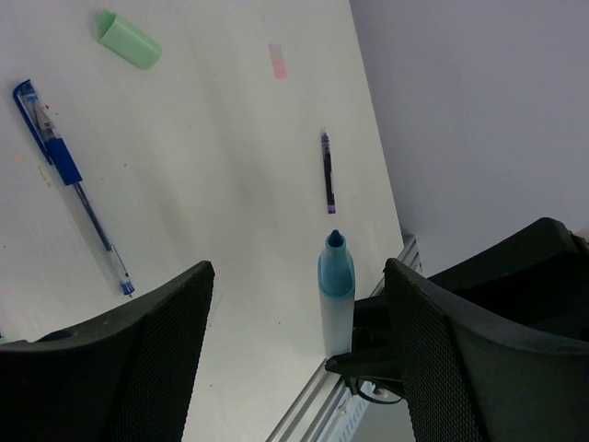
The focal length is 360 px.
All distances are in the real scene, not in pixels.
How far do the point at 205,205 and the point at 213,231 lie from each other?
0.025 m

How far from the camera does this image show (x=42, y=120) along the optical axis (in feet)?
0.724

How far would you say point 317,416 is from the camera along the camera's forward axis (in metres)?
0.443

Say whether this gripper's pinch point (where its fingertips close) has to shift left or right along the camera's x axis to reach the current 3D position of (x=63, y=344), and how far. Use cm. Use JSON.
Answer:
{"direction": "left", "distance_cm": 4.3}

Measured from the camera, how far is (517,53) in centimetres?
60.1

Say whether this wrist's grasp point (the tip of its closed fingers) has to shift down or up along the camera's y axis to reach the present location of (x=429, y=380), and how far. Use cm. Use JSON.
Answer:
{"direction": "down", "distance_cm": 2.5}

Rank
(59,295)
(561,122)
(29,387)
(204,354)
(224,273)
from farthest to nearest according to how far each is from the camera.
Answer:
(561,122), (224,273), (204,354), (59,295), (29,387)

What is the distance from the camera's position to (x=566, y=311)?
0.157m

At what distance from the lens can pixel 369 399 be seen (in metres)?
0.537

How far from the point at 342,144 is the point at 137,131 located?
0.350 m

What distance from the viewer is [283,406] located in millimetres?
393

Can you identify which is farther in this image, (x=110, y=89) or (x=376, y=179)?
(x=376, y=179)

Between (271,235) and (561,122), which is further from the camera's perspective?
(561,122)

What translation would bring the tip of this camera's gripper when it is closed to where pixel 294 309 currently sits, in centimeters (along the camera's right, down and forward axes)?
(-0.5, 8.4, 27.4)

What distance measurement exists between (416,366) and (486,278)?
8.9 centimetres

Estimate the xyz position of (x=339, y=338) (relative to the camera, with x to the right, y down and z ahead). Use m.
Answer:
(0.018, 0.054, 0.169)

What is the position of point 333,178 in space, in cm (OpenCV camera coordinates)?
(5.0, -6.5, 53.1)

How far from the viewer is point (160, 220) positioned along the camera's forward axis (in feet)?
0.946

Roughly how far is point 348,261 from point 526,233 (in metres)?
0.100

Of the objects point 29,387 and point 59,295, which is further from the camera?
point 59,295

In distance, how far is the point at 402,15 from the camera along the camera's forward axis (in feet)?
2.184

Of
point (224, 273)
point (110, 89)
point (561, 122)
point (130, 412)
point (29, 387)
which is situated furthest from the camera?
point (561, 122)

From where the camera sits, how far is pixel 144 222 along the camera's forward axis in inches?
10.93

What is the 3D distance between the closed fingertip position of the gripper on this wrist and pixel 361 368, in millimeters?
71

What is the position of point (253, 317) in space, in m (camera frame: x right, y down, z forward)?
(-0.047, 0.096, 0.367)

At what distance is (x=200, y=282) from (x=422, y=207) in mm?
714

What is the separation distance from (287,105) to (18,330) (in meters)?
0.353
